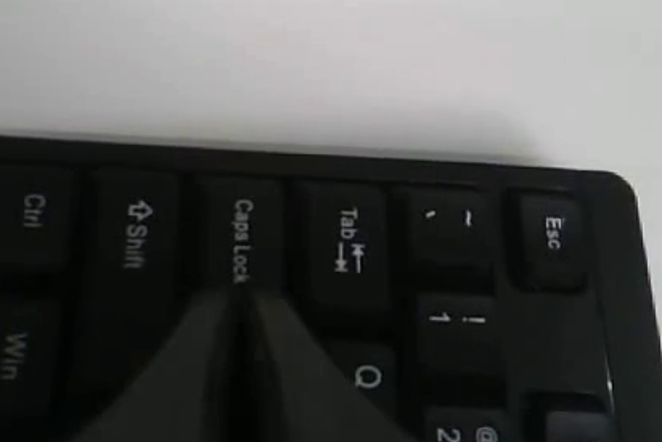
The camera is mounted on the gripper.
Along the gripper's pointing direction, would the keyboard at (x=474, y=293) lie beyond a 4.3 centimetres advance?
no
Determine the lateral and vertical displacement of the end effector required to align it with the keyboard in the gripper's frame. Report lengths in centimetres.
The gripper is lined up with the keyboard once it moves 4.3 centimetres to the right and 0.2 centimetres up.
